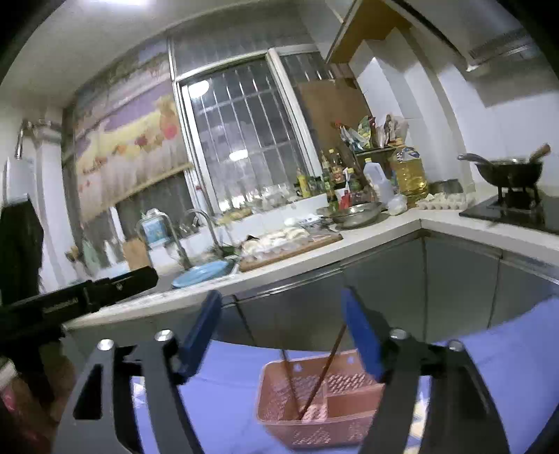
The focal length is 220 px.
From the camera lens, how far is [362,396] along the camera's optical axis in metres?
0.19

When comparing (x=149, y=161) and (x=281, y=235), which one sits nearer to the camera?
(x=281, y=235)

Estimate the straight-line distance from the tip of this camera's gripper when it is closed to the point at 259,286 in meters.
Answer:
0.59

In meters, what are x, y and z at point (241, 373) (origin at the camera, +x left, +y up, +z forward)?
(0.086, -0.289, 0.391)

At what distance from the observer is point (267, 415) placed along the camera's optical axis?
209 millimetres

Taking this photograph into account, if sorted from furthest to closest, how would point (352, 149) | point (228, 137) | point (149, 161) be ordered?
point (228, 137) → point (149, 161) → point (352, 149)

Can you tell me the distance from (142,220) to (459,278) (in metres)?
1.49

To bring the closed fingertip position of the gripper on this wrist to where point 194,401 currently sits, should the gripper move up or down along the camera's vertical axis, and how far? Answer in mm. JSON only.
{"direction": "down", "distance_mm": 294}

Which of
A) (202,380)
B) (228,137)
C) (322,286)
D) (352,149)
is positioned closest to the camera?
(202,380)

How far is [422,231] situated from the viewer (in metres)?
0.70

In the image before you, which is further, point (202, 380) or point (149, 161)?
point (149, 161)

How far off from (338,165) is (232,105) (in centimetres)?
86.5

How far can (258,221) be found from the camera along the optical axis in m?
1.18

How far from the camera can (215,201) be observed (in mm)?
1307

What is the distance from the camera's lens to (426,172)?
914mm

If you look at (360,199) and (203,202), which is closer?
(360,199)

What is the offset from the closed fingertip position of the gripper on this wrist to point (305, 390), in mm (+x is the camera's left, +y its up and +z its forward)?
(-34, -191, 133)

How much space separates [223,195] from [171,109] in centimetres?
71.8

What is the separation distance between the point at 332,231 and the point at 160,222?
99.4 centimetres

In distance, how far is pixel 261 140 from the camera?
1.35 m

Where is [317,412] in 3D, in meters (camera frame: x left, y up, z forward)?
(-0.056, -0.272, 0.253)

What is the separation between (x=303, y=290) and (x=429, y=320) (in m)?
0.63

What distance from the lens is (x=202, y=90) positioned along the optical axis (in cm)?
121.6

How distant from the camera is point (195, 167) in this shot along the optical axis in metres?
1.20

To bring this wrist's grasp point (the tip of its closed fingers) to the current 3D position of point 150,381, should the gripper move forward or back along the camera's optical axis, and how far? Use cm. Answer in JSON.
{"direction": "back", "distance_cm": 8.1}

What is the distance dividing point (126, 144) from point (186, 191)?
1.963ft

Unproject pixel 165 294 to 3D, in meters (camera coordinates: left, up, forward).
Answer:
(0.455, -0.219, 0.738)
